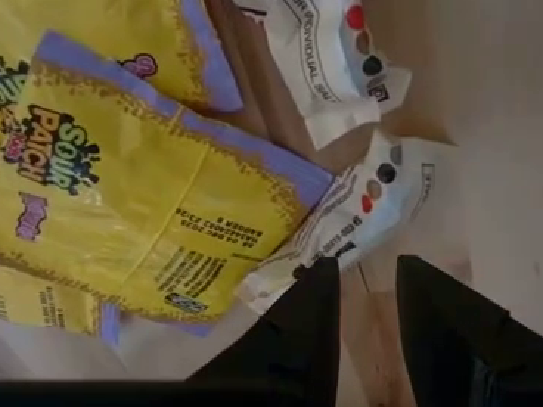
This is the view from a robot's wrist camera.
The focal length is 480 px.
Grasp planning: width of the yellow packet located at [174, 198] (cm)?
7.3cm
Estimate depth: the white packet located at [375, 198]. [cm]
12.1cm
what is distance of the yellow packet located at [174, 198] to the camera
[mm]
128mm
